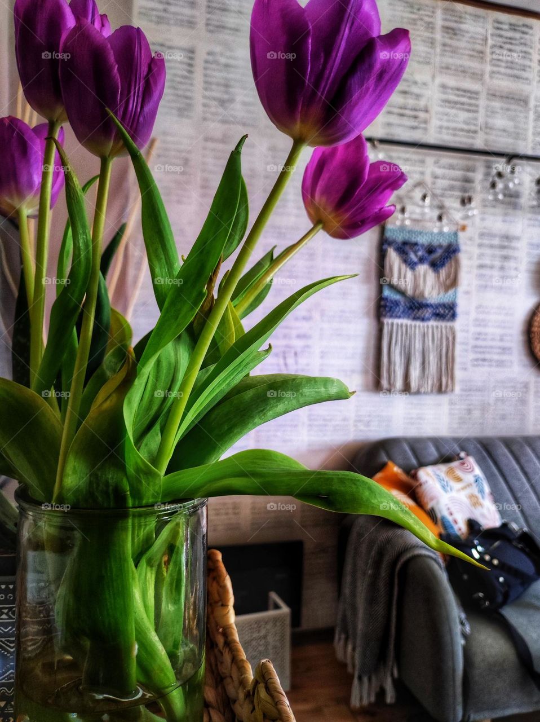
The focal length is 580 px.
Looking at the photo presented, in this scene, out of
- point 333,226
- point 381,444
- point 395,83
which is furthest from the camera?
point 381,444

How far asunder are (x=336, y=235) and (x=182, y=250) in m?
1.71

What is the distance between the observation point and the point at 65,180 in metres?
0.34

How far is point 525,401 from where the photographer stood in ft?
8.52

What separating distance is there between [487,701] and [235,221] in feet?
5.33

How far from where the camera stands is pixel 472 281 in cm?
248

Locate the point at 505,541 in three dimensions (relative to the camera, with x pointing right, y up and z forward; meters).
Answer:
(0.76, -0.58, 1.85)

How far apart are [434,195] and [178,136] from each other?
3.55ft

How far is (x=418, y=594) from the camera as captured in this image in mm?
1559

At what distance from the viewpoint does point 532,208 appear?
2562 millimetres

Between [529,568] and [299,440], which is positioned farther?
[299,440]

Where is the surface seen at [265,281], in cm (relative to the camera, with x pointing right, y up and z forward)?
(0, 6, 40)

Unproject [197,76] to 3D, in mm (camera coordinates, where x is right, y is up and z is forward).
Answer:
(-259, 1018, 2064)

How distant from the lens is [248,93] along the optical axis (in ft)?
7.00

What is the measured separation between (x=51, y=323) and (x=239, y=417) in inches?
5.4

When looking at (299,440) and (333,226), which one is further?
(299,440)

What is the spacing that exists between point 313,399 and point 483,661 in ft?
4.90

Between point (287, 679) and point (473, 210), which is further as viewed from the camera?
point (473, 210)

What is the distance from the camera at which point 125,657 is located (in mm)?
326

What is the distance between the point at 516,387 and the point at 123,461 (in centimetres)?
255

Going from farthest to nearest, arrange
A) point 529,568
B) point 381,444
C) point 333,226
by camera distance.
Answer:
point 381,444 > point 529,568 > point 333,226

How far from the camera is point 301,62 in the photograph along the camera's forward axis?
32 centimetres

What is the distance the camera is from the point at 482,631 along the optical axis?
63.2 inches
